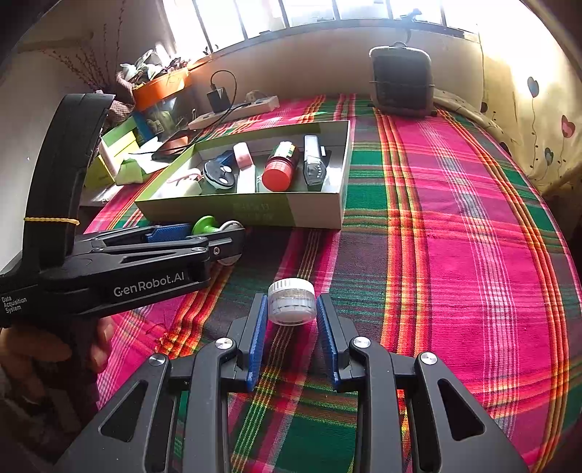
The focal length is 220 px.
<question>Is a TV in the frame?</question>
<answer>nope</answer>
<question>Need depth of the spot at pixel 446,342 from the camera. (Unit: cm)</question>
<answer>9.5 cm</answer>
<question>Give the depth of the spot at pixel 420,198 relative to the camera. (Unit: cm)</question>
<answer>17.3 cm</answer>
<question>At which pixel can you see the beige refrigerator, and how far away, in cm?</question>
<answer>no beige refrigerator in this image</answer>
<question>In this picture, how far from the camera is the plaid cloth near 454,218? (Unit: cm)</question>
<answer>15.0 cm</answer>
